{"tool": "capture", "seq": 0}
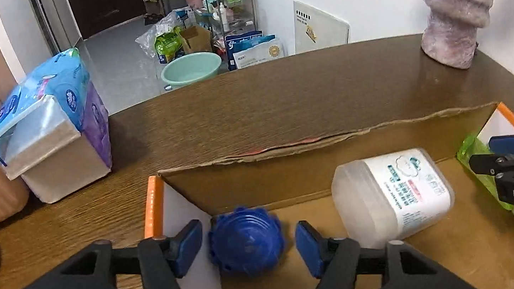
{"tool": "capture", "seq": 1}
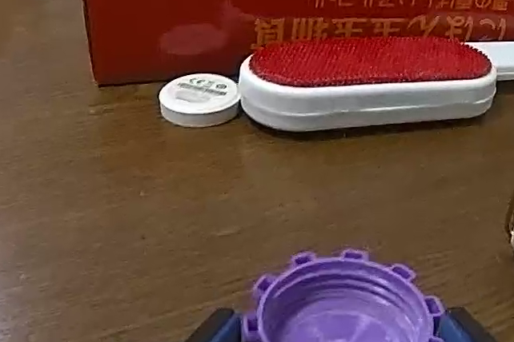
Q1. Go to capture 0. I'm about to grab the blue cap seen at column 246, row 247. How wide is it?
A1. 53 mm

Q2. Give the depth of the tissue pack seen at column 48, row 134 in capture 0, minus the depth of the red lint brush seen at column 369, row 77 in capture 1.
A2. -81 mm

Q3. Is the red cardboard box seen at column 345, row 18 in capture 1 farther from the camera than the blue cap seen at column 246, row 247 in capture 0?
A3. yes

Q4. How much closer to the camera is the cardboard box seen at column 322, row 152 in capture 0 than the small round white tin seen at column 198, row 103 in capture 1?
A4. 92 mm

